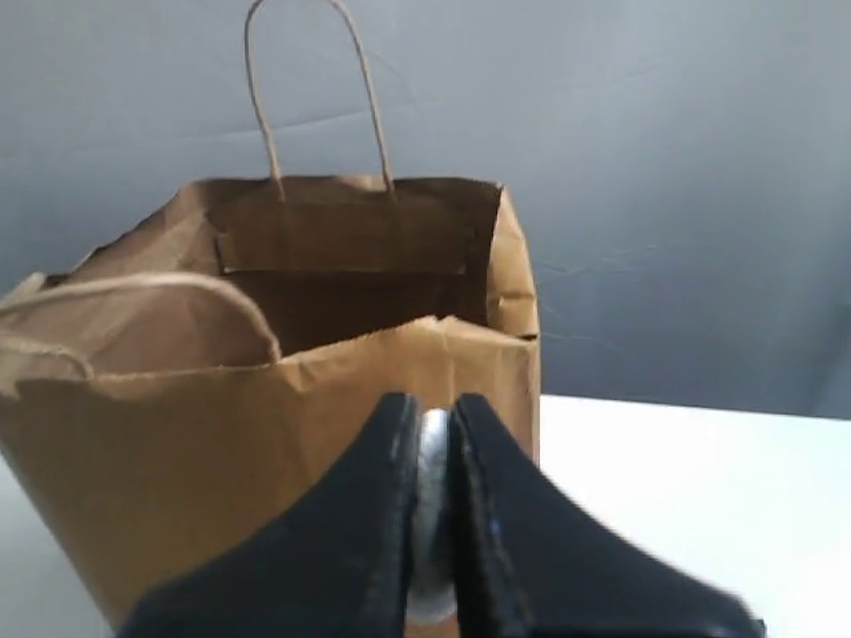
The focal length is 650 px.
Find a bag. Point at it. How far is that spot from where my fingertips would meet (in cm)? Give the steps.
Where the fingertips would meet: at (433, 476), depth ≈ 12.0 cm
Bag: at (190, 375), depth ≈ 23.3 cm
Ahead = object depth - fingertip depth = 23.3 - 12.0 = 11.3 cm
Right of the fingertips ≈ -8.4 cm
Down from the fingertips ≈ -0.4 cm
Distance = √(ahead² + right² + down²) = √(11.3² + (-8.4)² + (-0.4)²) = 14.1 cm
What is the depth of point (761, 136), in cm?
62.6
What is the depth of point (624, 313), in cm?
78.5
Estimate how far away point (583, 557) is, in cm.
6.5
